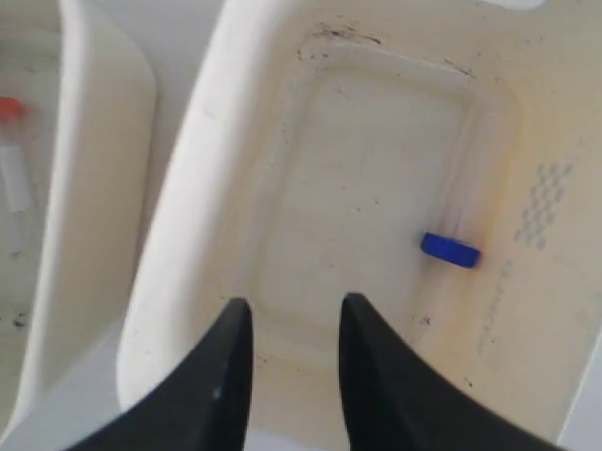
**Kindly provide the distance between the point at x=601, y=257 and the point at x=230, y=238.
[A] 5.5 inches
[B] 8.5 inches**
B

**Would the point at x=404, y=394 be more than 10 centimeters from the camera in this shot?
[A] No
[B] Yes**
A

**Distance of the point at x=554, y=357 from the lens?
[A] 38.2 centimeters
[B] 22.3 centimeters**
B

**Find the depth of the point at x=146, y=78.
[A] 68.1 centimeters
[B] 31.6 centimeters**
B

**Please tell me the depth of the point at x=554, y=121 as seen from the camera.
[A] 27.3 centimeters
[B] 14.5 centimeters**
A

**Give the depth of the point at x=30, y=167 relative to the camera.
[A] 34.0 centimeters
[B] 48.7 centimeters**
A

